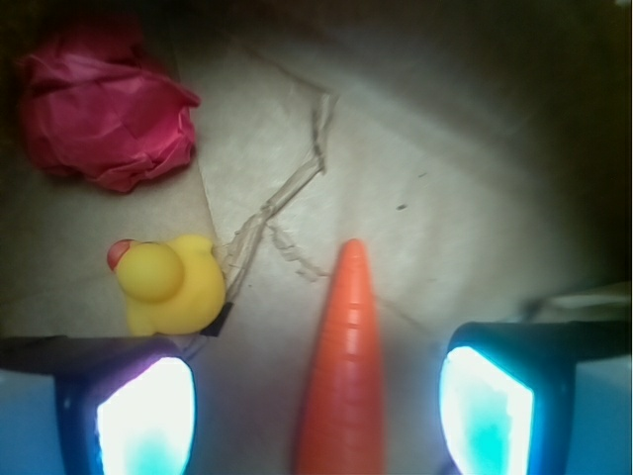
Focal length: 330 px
camera to the spot at (153, 191) distance pls
I need it in cm. Format: JSON
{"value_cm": 12}

At what distance from the camera does the spot at (233, 284) appear? I need it in cm. Format: JSON
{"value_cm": 12}

Give me the range from the camera to the spot at (322, 288). I need it in cm. Format: JSON
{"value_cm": 12}

What is the direct line distance between the spot at (153, 191) and the spot at (322, 288)? I need it in cm. Format: JSON
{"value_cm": 7}

